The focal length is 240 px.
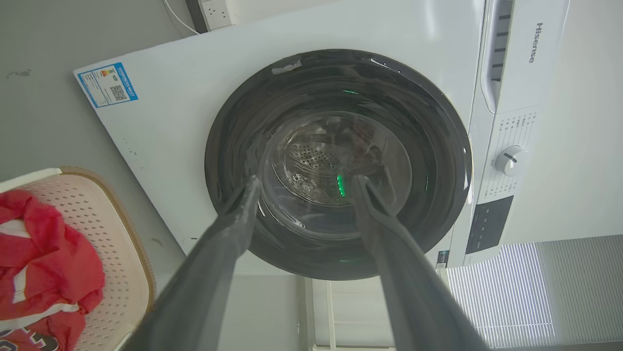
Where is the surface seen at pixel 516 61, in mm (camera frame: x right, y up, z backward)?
(322, 166, -356)

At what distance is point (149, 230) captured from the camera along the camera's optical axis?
60.4cm

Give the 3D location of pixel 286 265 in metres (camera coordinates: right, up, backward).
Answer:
(-0.054, -0.229, -0.559)

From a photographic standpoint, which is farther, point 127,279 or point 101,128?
point 101,128

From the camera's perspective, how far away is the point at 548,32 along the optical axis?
0.332 meters

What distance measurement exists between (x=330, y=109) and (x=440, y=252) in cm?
48.1

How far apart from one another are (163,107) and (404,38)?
1.432ft

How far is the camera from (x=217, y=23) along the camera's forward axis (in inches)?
36.32

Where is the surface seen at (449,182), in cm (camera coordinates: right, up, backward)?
(25.0, -2.6, -42.4)

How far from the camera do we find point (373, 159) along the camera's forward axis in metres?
0.484

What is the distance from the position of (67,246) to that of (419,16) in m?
0.643

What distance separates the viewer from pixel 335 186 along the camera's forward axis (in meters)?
0.541

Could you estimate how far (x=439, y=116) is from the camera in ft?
1.218

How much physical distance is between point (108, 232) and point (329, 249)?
1.397 feet

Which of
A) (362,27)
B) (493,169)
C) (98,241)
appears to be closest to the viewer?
(362,27)

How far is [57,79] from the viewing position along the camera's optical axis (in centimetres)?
43.8

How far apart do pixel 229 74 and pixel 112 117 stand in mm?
286

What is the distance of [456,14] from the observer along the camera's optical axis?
0.327 m

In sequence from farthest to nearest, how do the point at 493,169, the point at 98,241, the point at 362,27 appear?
the point at 493,169 > the point at 98,241 > the point at 362,27

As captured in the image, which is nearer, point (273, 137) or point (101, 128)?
point (273, 137)

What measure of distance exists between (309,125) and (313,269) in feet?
1.117

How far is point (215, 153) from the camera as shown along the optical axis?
0.444 m
